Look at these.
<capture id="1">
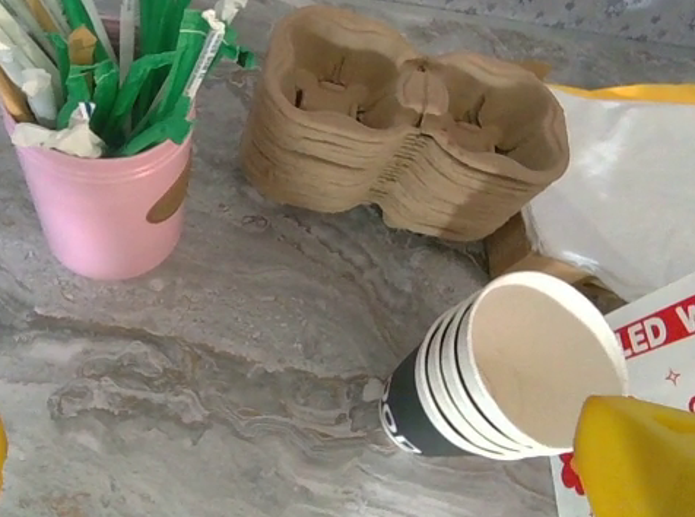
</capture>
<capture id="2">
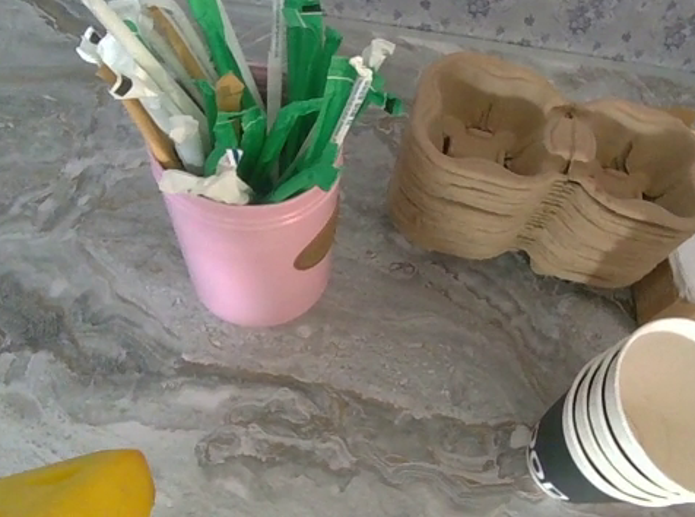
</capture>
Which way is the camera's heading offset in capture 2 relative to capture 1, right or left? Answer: Left.
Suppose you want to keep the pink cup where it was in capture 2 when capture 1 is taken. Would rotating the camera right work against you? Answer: Yes.
